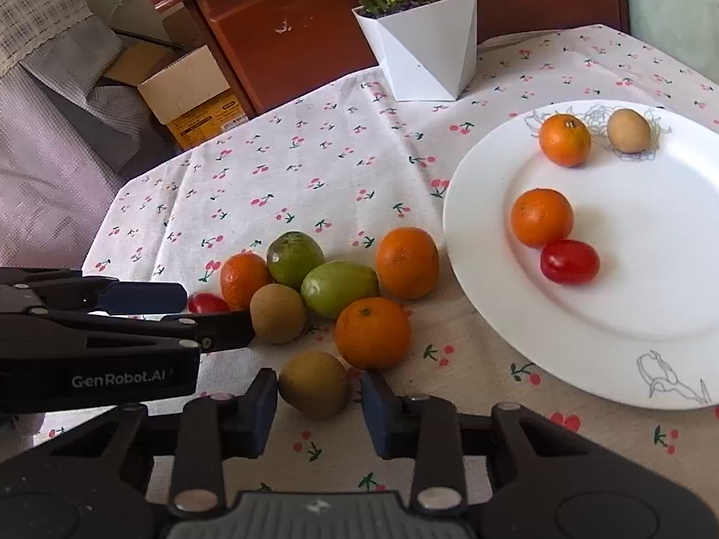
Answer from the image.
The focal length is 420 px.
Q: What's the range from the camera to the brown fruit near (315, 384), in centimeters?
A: roughly 15.3cm
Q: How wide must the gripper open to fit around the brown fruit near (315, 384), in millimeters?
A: roughly 29mm
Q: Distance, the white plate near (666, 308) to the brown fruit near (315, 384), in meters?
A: roughly 0.149m
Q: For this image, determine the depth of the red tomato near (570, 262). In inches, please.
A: roughly 5.6in
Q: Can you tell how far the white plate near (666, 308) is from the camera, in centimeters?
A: roughly 12.4cm
